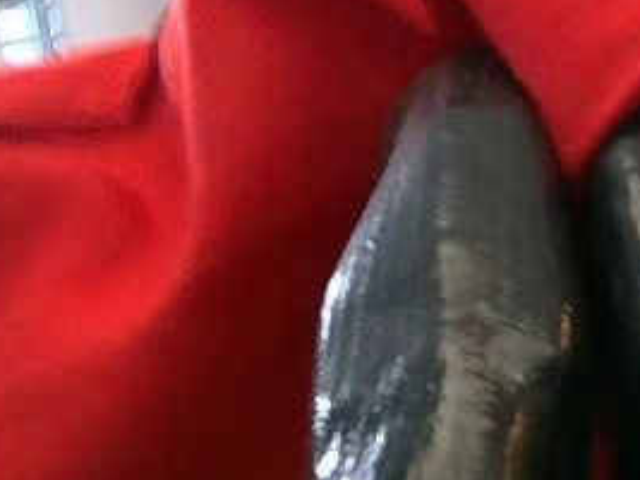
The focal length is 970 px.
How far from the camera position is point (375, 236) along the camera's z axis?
0.06m

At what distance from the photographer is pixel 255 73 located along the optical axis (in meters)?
0.09

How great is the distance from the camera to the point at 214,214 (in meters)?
0.09

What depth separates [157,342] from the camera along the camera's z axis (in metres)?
0.09

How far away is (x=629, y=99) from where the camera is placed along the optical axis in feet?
0.21

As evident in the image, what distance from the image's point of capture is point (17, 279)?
10.3cm

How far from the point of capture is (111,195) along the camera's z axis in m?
0.11

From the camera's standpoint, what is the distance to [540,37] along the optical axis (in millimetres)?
69

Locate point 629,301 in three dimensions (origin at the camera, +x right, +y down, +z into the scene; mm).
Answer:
(19, 4, 58)

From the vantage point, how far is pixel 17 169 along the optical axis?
110 mm
